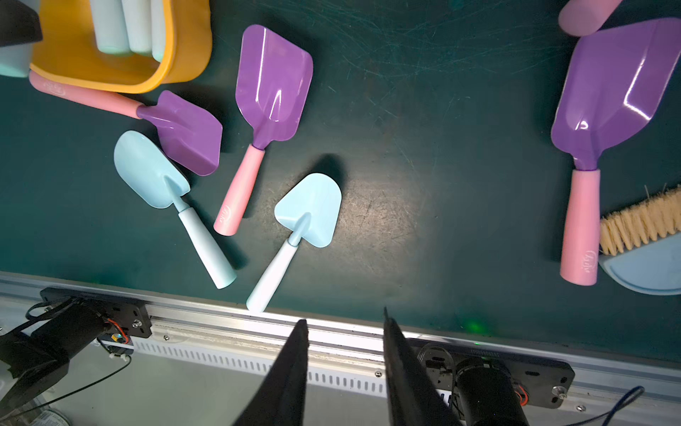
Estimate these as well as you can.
Q1. Seen in the photo, is the purple shovel near <623, 63> positioned left or right of the yellow box near <69, 61>?
A1. right

Q2. left or right: the light blue shovel near <147, 170> position relative to gripper in the image?
A2. left

Q3. The yellow box near <69, 61> remains still. In the picture, must the light blue shovel near <147, 170> travel down or up to get to it?
A3. up

Q4. Judging by depth from the camera, is the light blue shovel near <147, 170> closer or farther than the purple shovel near <623, 63>?
A4. farther

Q5. Starting from the light blue shovel near <147, 170>, which way in the image do you go to reach the purple shovel near <623, 63>: up or down?
A5. up

